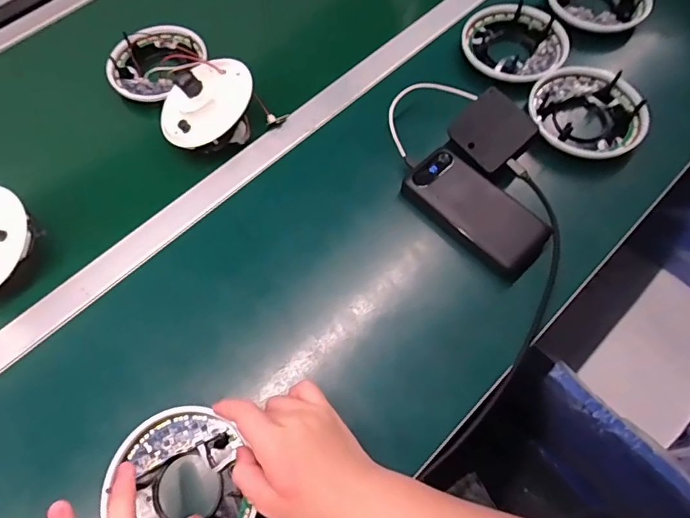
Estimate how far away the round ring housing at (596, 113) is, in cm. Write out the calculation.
Opposite edges: (528, 113), (649, 113)
Real size ≈ 15.2 cm
Apparent size = 649 - 528 = 121 px
Focal length ≈ 460 px
Distance = focal length * real size / apparent size = 460 * 15.2 / 121 = 57.8 cm
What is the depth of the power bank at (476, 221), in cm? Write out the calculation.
Opposite edges: (416, 165), (535, 260)
Real size ≈ 17.1 cm
Apparent size = sqrt((535 - 416)^2 + (260 - 165)^2) = 152 px
Distance = focal length * real size / apparent size = 460 * 17.1 / 152 = 51.8 cm
